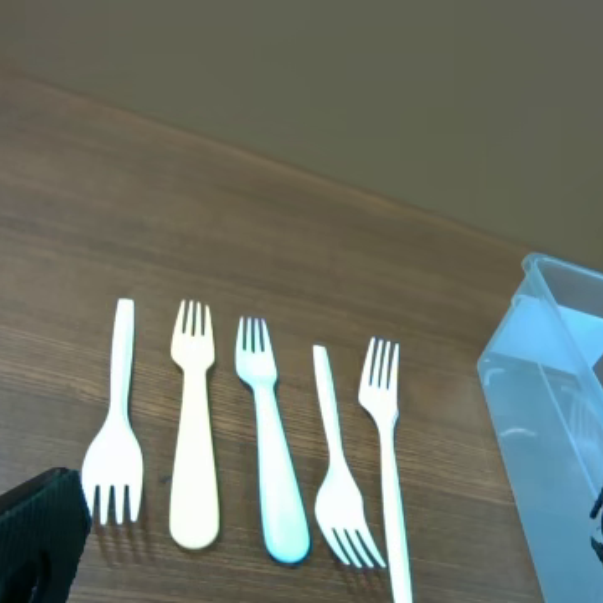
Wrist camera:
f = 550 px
> Where do I need to move, side to side and up and down, to be pointing at the white utensil handle near (285, 528)? A rough figure will do.
3 cm to the left, 14 cm down.
> Robot, is the white plastic fork near (377, 391) under 10 cm from your finger tips? (Y/N)
N.
> how far is the white utensil handle near (285, 528) in front of gripper along the direction its pointing
A rough figure will do.
11 cm.
